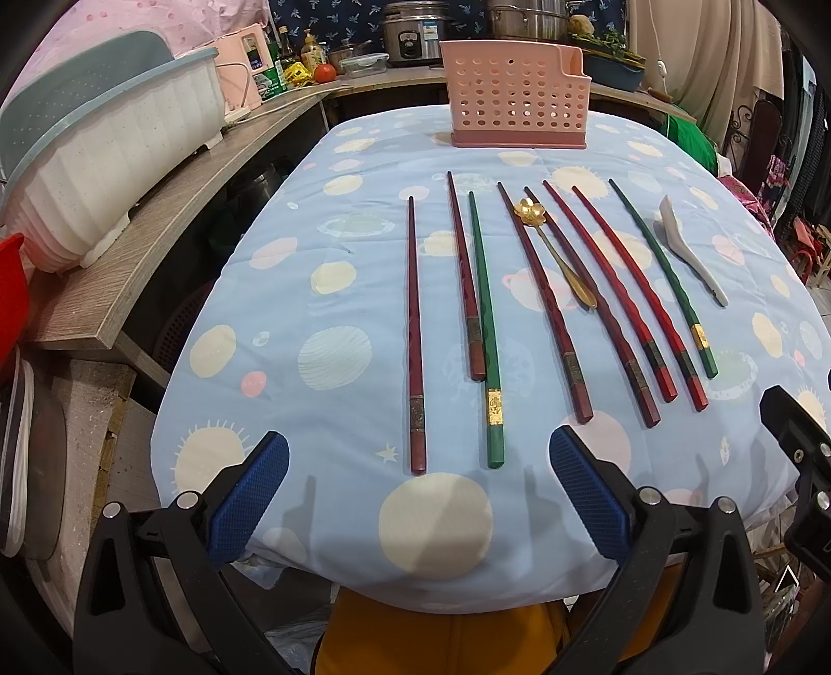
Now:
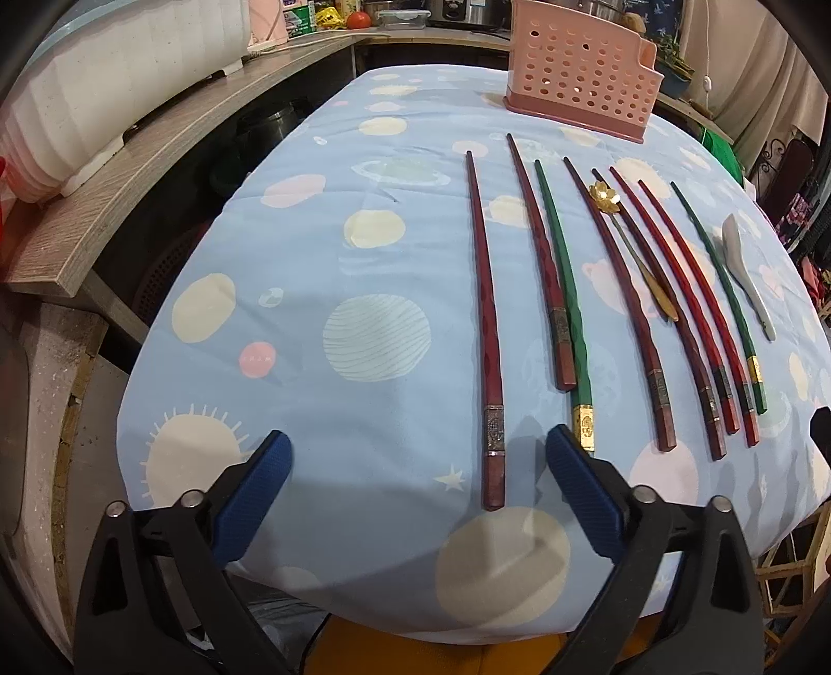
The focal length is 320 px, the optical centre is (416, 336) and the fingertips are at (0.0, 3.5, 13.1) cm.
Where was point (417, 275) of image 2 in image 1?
[364, 308]
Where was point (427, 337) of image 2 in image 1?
[369, 353]
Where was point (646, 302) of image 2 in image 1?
[566, 297]
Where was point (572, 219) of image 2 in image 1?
[497, 239]
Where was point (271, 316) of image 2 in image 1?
[261, 352]
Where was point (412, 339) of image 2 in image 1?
[358, 356]
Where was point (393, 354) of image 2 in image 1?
[345, 368]
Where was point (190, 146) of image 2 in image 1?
[189, 222]
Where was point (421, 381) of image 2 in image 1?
[364, 385]
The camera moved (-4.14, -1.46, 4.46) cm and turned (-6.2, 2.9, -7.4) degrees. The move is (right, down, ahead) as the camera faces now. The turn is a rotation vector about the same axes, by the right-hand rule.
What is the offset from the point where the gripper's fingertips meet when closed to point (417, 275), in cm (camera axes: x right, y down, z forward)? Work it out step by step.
Same point in image 1: (364, 308)
Lens distortion: small
Corrected for the turn = (364, 308) rotated by (6.2, -2.9, 7.4) degrees = (353, 265)
Parallax in x = 353 - 417 = -64 px
Pixels from centre = 353 - 416 = -63 px
Depth = (focal length · move right - pixels from centre · move ahead) / parallax = (320 · (-4.14) - (-63) · 4.46) / (-64) = (-1324.8 - (-280.98)) / (-64) = -1043.82 / (-64) = 16.3 cm
Right of the camera = (x - centre x) · depth / focal length = (417 - 416) · 16.3 / 320 = 0.1 cm
Down from the camera = (y - centre y) · depth / focal length = (275 - 336) · 16.3 / 320 = -3.1 cm
From the fingertips = (right, down, depth) - fingertips = (0.1, -3.1, 16.3) - (0.0, 3.5, 13.1) = (0.1, -6.6, 3.2) cm
If I closed now, would that point be between the fingertips? no
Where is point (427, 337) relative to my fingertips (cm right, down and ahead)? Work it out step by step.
Same point in image 1: (369, 353)
Lens distortion: small
Corrected for the turn = (369, 353) rotated by (6.2, -2.9, 7.4) degrees = (353, 311)
Parallax in x = 353 - 427 = -74 px
Pixels from centre = 353 - 416 = -63 px
Depth = (focal length · move right - pixels from centre · move ahead) / parallax = (320 · (-4.14) - (-63) · 4.46) / (-74) = (-1324.8 - (-280.98)) / (-74) = -1043.82 / (-74) = 14.1 cm
Right of the camera = (x - centre x) · depth / focal length = (427 - 416) · 14.1 / 320 = 0.5 cm
Down from the camera = (y - centre y) · depth / focal length = (337 - 336) · 14.1 / 320 = 0.0 cm
From the fingertips = (right, down, depth) - fingertips = (0.5, 0.0, 14.1) - (0.0, 3.5, 13.1) = (0.5, -3.5, 1.0) cm
If I closed now, would that point be between the fingertips? no
